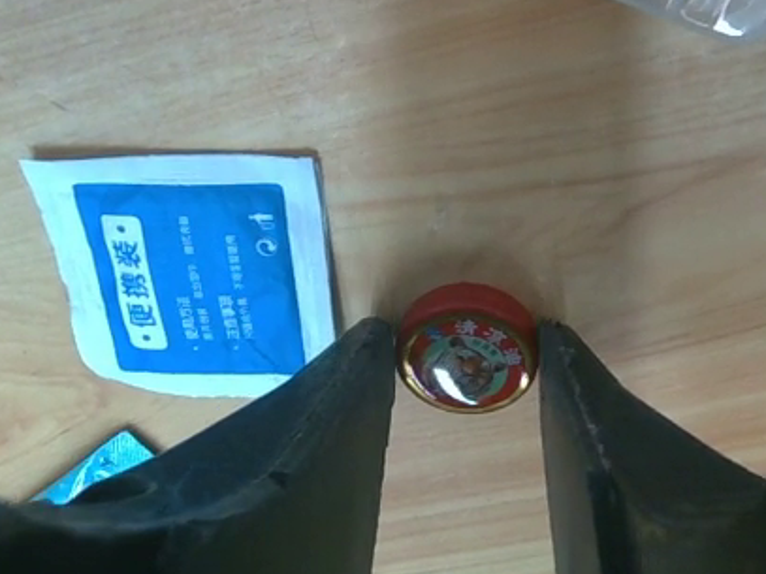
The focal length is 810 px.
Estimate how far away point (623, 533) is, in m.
0.06
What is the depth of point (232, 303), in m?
0.14
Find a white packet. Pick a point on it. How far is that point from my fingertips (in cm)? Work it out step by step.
Where the fingertips would meet: at (465, 338), depth: about 14.9 cm
White packet: at (187, 236), depth: about 13.9 cm
Ahead = object depth - fingertip depth = 13.9 - 14.9 = -1.0 cm
Right of the fingertips: about -4.8 cm
Down from the fingertips: about -1.9 cm
Straight-line distance = sqrt(ahead^2 + right^2 + down^2) = sqrt((-1.0)^2 + (-4.8)^2 + (-1.9)^2) = 5.3 cm
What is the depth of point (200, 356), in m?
0.15
